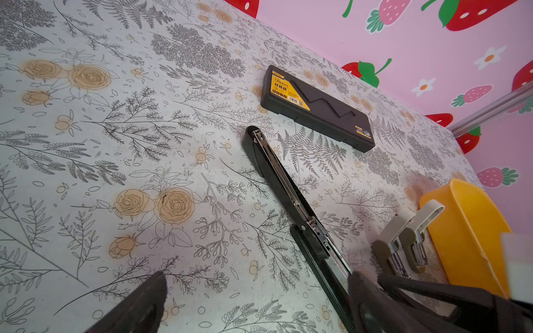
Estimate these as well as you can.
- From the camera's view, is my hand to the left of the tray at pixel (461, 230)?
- yes
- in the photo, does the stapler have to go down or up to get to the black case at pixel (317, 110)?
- up
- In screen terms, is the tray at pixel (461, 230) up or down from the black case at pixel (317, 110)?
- down
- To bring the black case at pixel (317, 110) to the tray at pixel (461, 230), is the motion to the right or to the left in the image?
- right
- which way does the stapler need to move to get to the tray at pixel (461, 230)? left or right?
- right
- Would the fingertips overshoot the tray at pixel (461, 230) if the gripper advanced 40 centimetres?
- yes
